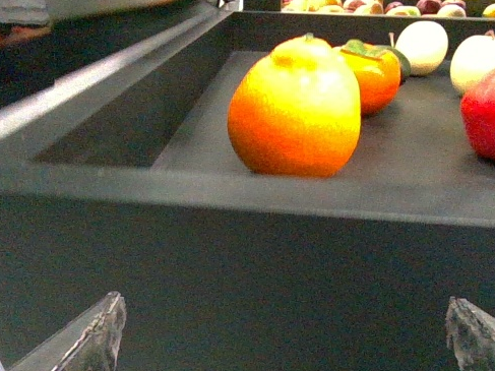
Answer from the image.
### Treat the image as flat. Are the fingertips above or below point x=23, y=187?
below

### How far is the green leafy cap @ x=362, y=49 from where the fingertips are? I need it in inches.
14.9 inches

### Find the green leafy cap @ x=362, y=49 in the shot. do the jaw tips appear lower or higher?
lower

